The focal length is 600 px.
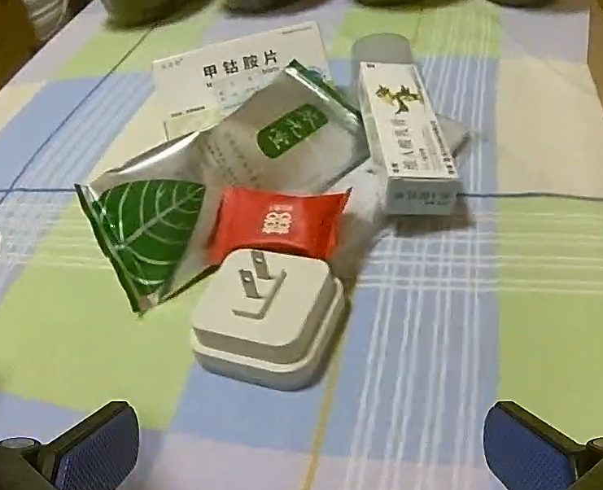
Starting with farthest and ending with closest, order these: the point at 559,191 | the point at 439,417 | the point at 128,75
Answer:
1. the point at 128,75
2. the point at 559,191
3. the point at 439,417

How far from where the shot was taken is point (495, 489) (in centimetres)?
22.3

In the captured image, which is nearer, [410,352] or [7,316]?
[410,352]

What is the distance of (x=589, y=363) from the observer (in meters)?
0.258

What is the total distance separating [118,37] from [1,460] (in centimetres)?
62.4

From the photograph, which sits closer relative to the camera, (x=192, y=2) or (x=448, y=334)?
(x=448, y=334)

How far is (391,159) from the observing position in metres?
0.323

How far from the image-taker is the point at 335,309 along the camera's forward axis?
0.292 m

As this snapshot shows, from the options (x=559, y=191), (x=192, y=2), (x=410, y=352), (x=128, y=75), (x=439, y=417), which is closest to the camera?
(x=439, y=417)

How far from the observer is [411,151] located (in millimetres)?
329

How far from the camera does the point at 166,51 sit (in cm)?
57.6

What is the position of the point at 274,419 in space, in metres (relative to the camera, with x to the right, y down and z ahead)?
(-0.012, 0.078, 0.266)

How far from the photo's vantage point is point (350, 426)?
25.8cm

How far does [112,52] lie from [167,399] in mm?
445

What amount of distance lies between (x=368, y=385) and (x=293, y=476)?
0.055 meters

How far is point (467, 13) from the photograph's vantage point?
0.538 m

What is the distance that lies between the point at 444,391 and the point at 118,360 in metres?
0.166

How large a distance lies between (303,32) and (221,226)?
16.8 cm

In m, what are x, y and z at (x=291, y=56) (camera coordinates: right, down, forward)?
(-0.007, -0.131, 0.411)

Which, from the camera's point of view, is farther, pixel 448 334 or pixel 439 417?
pixel 448 334

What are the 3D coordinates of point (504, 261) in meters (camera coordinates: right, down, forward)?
(0.108, 0.008, 0.313)

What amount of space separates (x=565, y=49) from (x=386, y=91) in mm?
206

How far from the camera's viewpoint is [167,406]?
0.921ft
